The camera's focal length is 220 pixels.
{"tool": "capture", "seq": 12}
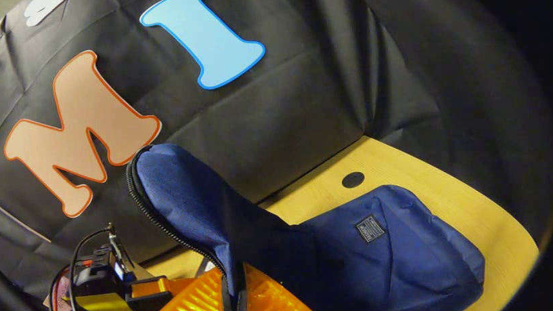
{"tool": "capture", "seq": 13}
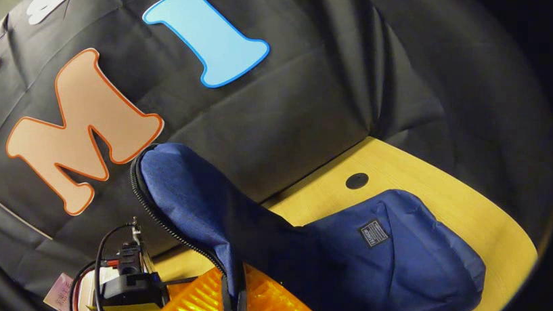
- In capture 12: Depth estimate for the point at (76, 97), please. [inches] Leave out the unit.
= 11.8
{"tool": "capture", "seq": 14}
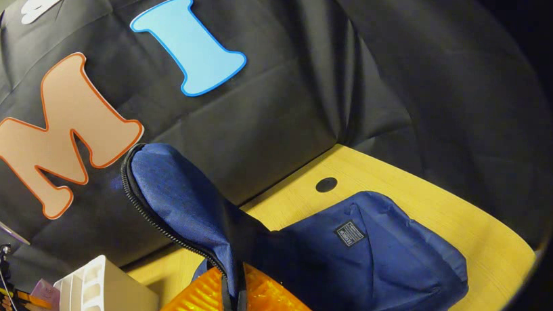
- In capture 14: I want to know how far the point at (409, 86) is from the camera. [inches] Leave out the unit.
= 21.7
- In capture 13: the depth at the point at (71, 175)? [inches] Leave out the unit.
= 13.2
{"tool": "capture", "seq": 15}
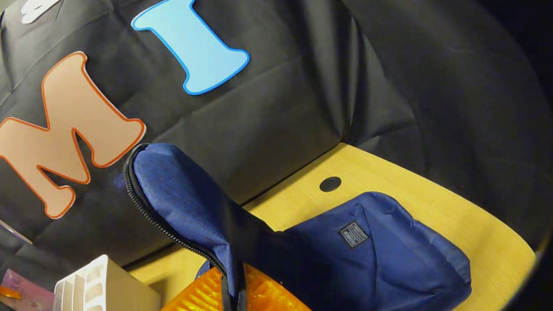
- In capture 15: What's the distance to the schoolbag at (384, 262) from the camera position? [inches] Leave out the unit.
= 8.8
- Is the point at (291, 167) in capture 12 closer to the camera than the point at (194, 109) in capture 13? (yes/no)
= No.
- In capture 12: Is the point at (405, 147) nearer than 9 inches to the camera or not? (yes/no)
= No.
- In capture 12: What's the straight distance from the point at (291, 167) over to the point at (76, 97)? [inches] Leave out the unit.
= 21.0
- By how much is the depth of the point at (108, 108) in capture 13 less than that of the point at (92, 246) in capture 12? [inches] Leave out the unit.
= 2.2
